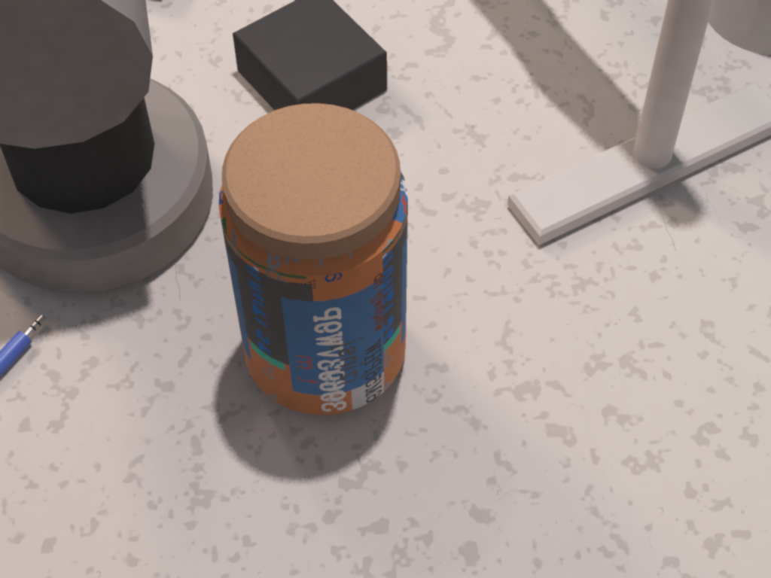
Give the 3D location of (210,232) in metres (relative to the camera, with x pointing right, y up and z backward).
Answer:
(-0.091, 0.029, -0.700)

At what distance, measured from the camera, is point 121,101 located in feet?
1.914

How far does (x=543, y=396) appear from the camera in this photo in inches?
25.38

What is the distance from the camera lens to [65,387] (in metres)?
0.649

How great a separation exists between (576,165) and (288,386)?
20.2cm

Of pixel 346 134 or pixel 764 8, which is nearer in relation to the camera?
pixel 346 134

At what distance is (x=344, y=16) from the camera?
0.743m

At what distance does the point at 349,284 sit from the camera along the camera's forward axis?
21.59 inches

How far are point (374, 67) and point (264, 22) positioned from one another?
0.066 meters

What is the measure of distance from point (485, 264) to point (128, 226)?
17.9 cm

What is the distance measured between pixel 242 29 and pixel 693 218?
26.3 cm

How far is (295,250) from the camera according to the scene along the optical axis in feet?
1.737

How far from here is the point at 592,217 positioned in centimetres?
69.9

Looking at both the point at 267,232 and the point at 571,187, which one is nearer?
the point at 267,232

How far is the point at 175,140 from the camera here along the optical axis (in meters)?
0.689

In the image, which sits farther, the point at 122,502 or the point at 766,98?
the point at 766,98

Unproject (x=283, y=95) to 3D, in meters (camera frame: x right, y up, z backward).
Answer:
(-0.054, 0.103, -0.721)
